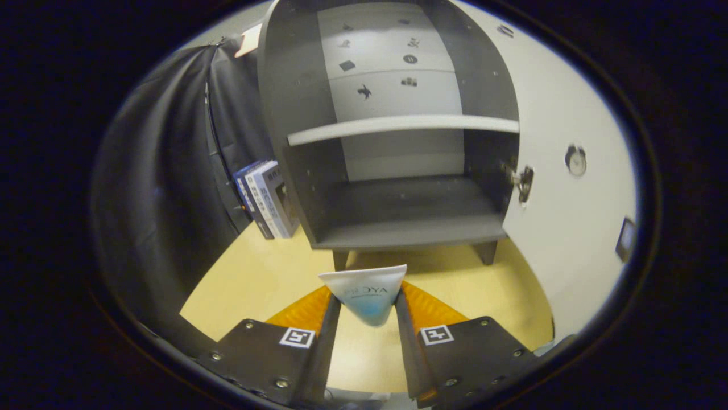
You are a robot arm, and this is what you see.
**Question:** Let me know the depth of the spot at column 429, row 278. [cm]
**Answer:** I'd estimate 35.0 cm.

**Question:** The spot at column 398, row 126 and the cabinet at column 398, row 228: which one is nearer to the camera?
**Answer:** I'd say the spot at column 398, row 126.

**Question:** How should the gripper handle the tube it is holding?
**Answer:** It should grip the tube gently so that it doesn't squeeze out what's inside.

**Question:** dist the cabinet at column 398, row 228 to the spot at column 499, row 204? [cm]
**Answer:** My estimate is 20.6 cm.

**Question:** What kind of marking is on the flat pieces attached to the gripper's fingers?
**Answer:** Each has a black and white square marker printed on it.

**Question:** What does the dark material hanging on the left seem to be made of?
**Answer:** It seems to be made of black fabric, like a curtain.

